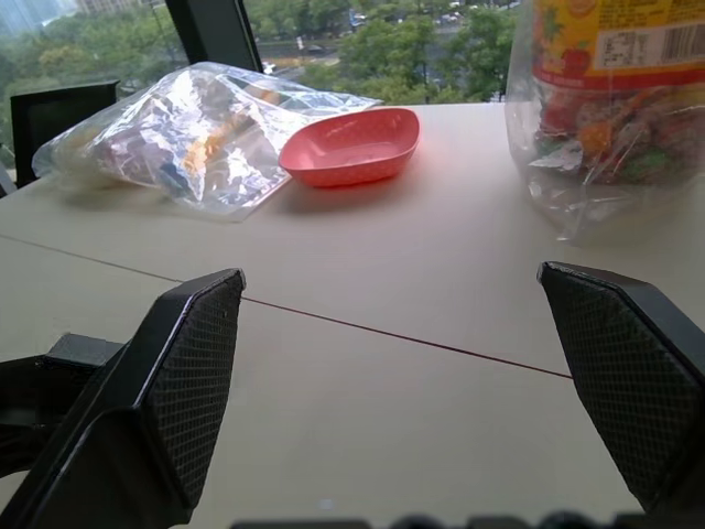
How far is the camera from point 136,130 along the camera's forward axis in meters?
0.534

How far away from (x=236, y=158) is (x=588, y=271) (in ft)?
1.571

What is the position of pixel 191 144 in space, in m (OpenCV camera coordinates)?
(-0.189, -0.146, 0.528)

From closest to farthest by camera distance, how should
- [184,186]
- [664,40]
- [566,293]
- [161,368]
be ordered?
[161,368] < [566,293] < [664,40] < [184,186]

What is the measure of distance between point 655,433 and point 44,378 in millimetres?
195

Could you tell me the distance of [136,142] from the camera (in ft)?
1.714

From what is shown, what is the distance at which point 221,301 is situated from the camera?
86 mm

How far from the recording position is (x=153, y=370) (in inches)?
2.40

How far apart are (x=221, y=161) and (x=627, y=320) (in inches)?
19.50

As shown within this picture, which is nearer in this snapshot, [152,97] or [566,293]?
[566,293]

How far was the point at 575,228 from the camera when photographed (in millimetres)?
307

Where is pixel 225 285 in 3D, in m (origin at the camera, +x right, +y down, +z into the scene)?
(-0.025, 0.004, 0.090)

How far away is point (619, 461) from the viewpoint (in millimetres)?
72

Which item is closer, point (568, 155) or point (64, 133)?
point (568, 155)

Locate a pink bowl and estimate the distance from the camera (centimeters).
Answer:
(354, 147), 52.2 centimeters

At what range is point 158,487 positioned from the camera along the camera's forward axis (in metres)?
0.063

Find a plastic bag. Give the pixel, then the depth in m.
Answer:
(198, 132), 0.545 m

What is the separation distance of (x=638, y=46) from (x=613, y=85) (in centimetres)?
2.4

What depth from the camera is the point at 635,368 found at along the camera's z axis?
0.225 ft
